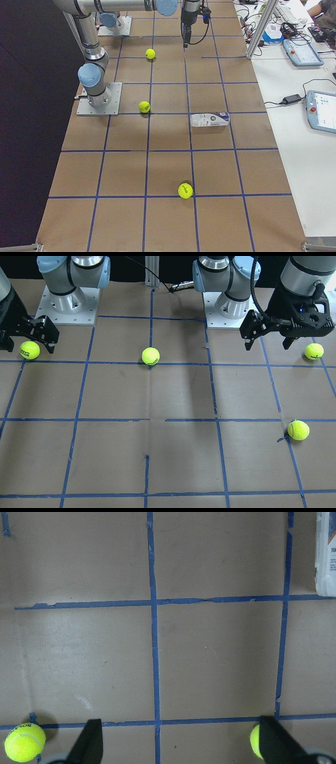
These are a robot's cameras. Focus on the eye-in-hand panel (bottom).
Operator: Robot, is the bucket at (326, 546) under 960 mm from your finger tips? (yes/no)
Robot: Yes
